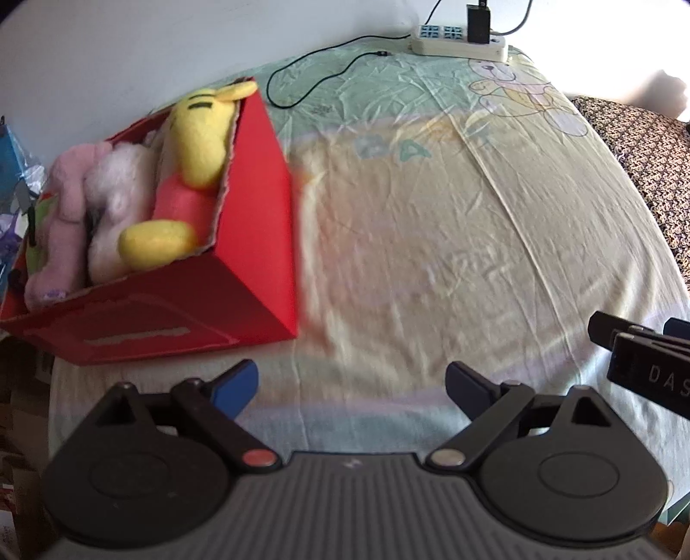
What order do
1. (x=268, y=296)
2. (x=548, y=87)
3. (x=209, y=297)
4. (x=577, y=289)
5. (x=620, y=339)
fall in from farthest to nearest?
(x=548, y=87)
(x=577, y=289)
(x=268, y=296)
(x=209, y=297)
(x=620, y=339)

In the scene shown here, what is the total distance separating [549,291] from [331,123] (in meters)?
0.311

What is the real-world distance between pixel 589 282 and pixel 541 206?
8.8 centimetres

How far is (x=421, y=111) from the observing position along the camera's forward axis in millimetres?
353

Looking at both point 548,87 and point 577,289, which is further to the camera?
point 548,87

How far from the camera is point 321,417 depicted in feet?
0.711

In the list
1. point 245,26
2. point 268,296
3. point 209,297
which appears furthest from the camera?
point 245,26

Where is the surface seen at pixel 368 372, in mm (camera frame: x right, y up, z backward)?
(9, -63, -227)

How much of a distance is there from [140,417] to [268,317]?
14.1 cm

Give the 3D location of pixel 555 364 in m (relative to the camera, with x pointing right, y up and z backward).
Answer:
(0.151, -0.059, -0.205)

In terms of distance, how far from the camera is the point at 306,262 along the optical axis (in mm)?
277

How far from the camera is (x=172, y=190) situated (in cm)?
17.0

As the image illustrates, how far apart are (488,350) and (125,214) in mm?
267

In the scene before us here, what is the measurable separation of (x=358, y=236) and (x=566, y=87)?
740 mm

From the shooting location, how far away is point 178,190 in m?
0.168

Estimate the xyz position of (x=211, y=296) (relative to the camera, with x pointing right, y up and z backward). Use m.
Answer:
(-0.082, -0.006, -0.169)

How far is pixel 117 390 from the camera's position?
75mm

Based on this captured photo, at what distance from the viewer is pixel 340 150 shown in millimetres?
337

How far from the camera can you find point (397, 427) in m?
0.206

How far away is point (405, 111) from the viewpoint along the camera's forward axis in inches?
14.01

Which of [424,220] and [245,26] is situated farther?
[245,26]

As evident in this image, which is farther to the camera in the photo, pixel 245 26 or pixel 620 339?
pixel 245 26

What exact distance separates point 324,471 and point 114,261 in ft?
0.618
